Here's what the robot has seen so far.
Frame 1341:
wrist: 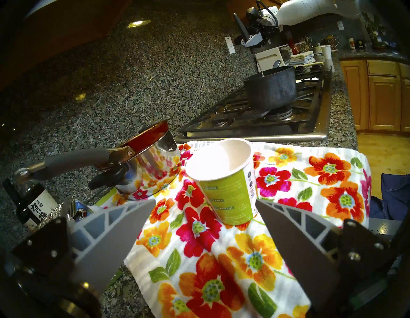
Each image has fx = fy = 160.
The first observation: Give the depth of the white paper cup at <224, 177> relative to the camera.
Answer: 6.2 in.
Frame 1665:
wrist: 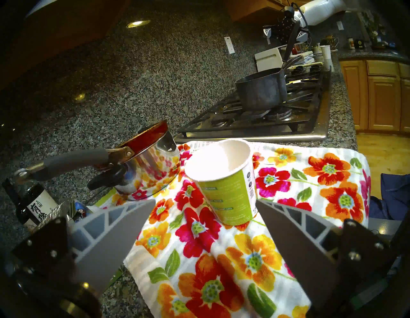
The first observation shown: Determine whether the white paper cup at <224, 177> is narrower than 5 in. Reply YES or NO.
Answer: YES.
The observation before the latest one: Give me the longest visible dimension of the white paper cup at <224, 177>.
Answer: 4.5 in.
